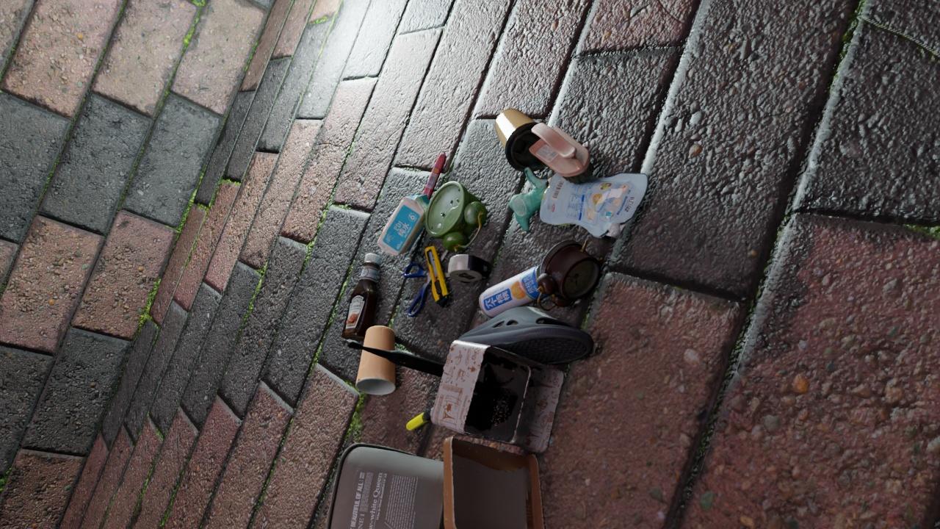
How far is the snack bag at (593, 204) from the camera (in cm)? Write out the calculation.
Edges: (541, 202), (640, 202)
Physical size parallel to the image plane ≈ 15.9 cm
Size in pixels = 640 − 541 = 99 px
Focal length ≈ 670 px
Distance from the camera = focal length × physical size / size in pixels = 670 × 15.9 / 99 = 107.6 cm
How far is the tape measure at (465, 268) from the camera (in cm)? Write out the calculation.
Edges: (447, 268), (489, 268)
Physical size parallel to the image plane ≈ 7.7 cm
Size in pixels = 489 − 447 = 42 px
Distance from the camera = focal length × physical size / size in pixels = 670 × 7.7 / 42 = 122.8 cm
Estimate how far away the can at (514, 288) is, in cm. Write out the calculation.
Edges: (478, 301), (540, 272)
Physical size parallel to the image plane ≈ 11.3 cm
Size in pixels = √((540 − 478)² + (301 − 272)²) = 68 px
Distance from the camera = focal length × physical size / size in pixels = 670 × 11.3 / 68 = 111.3 cm
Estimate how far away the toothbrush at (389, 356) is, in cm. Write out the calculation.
Edges: (346, 343), (442, 370)
Physical size parallel to the image plane ≈ 17.3 cm
Size in pixels = √((442 − 346)² + (370 − 343)²) = 100 px
Distance from the camera = focal length × physical size / size in pixels = 670 × 17.3 / 100 = 115.9 cm
